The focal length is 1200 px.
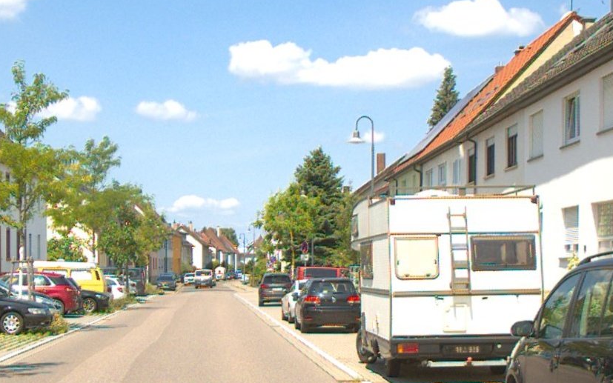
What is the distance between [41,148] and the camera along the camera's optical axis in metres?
32.5

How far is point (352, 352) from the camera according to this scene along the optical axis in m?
24.0

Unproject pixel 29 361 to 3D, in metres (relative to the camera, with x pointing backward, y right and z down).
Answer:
(-21.95, -5.18, 3.02)

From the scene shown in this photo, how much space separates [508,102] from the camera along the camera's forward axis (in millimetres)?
40536

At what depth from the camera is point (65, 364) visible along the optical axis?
68.0 feet

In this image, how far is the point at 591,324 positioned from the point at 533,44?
152ft

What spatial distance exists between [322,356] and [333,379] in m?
5.15

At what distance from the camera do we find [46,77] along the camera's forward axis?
108 ft

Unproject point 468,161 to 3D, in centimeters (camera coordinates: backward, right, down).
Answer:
(-4826, 643, -111)

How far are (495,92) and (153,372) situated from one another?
3302cm

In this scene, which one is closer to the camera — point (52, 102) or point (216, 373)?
point (216, 373)

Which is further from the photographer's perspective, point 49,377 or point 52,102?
point 52,102

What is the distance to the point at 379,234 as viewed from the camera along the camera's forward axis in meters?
18.2

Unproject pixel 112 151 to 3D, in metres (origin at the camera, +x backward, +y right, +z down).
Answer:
(-53.90, -8.79, -1.74)

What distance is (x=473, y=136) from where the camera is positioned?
47.1 metres

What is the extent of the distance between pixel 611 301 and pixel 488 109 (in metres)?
41.5

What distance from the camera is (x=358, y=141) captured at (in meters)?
45.1

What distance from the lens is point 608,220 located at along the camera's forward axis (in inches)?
1193

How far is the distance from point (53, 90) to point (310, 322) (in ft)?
30.9

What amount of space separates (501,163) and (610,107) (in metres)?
11.6
